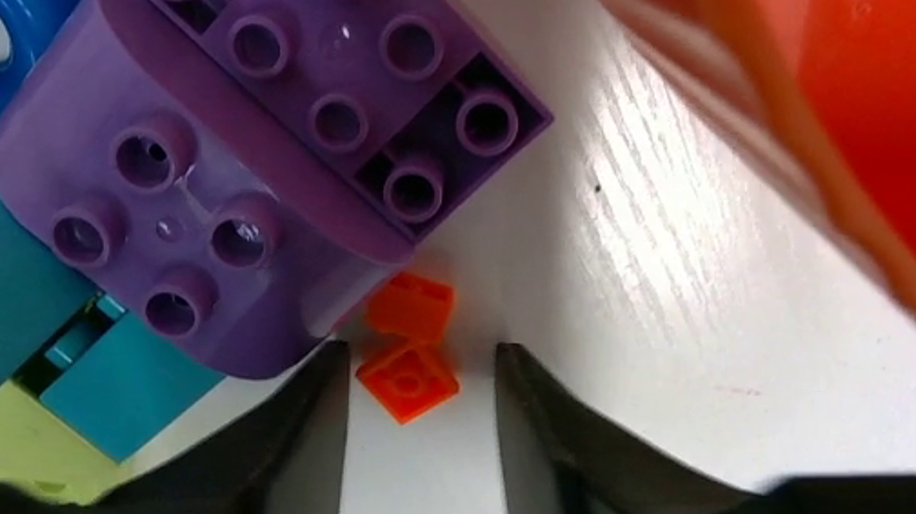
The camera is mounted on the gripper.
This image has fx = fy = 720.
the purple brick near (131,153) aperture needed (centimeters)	3
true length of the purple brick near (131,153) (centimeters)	6
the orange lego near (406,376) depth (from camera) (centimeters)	15
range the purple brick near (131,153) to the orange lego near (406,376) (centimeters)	8
